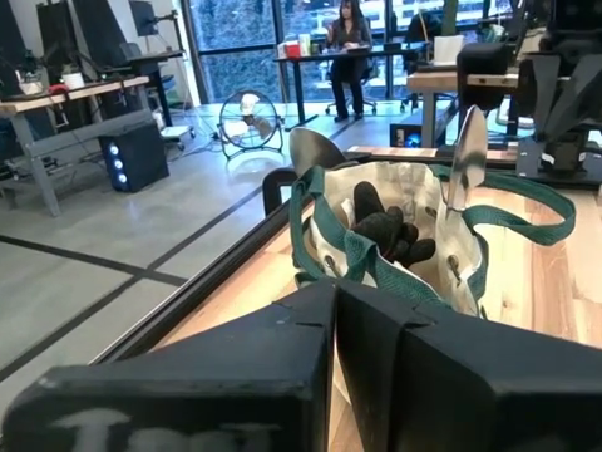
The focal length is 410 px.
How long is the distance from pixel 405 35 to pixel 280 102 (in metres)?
1.840

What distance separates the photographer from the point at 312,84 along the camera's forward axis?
484.2cm

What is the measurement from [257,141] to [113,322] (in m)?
2.950

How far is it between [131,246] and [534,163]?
8.162 feet

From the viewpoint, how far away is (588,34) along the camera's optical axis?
0.333m

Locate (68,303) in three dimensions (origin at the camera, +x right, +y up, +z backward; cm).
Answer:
(-122.1, -40.5, -209.8)

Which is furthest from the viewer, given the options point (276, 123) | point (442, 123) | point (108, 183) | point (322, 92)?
point (322, 92)

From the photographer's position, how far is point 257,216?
9.388ft

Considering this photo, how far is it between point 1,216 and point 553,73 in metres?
4.130

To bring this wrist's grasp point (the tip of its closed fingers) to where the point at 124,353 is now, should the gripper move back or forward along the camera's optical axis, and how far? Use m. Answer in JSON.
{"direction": "forward", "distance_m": 0.261}

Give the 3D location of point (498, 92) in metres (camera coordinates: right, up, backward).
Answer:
(0.190, 0.129, -0.391)

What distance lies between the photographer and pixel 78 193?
3.707 meters

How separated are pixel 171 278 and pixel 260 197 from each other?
1145 millimetres

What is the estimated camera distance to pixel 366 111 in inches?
183.99

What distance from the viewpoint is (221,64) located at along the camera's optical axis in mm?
5319

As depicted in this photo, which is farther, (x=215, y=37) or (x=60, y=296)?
(x=215, y=37)

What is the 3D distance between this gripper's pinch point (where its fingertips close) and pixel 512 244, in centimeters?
45.8

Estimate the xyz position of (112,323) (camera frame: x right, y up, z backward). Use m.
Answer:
(-0.894, -0.460, -1.898)

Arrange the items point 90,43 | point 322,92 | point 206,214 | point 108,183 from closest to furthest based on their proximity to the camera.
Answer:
point 206,214, point 90,43, point 108,183, point 322,92

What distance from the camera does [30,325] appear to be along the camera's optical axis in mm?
1945

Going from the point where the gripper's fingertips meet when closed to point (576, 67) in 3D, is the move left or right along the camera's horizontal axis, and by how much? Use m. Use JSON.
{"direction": "right", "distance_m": 0.217}

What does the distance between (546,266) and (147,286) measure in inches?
80.73

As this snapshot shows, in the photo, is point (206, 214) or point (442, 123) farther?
point (206, 214)

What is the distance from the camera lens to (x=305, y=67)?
15.765 feet

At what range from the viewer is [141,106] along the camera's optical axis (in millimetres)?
3978

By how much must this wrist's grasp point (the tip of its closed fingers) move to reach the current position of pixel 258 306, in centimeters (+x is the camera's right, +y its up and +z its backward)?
(-5.4, -6.7, -32.5)

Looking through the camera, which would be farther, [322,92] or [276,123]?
[322,92]
